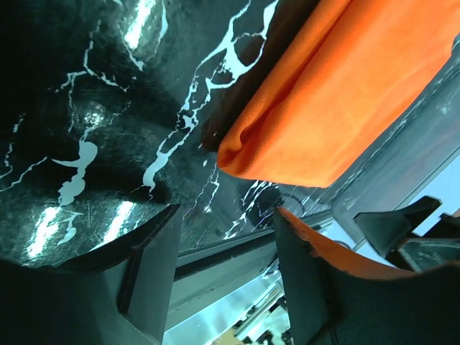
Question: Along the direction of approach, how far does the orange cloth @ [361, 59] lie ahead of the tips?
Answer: 51 mm

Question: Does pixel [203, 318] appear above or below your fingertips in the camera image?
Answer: below

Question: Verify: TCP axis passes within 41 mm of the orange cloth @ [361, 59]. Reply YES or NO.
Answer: NO

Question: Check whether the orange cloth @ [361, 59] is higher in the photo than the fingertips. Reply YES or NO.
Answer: YES

